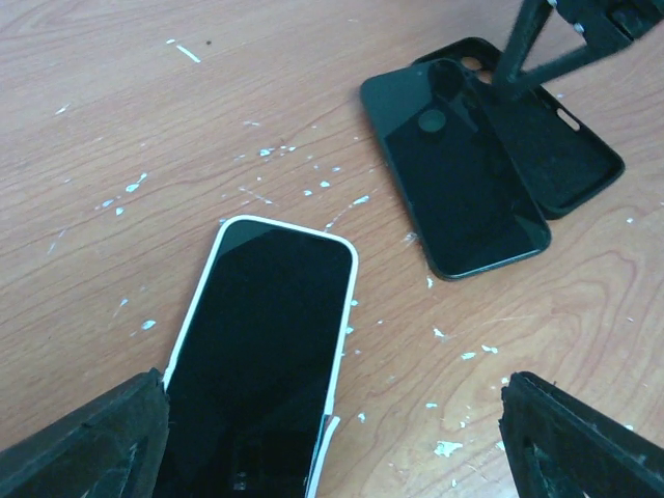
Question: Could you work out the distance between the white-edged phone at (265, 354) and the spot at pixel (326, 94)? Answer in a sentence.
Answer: A straight line from the white-edged phone at (265, 354) to the spot at pixel (326, 94) would be 18.5 cm long.

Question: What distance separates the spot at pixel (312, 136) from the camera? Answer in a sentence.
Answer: The distance from the camera to the spot at pixel (312, 136) is 26.5 cm.

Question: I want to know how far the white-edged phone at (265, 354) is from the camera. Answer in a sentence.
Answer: The white-edged phone at (265, 354) is at a depth of 18.9 cm.

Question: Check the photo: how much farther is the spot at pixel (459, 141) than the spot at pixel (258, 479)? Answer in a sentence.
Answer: The spot at pixel (459, 141) sits deeper in the scene than the spot at pixel (258, 479), by 9.9 cm.

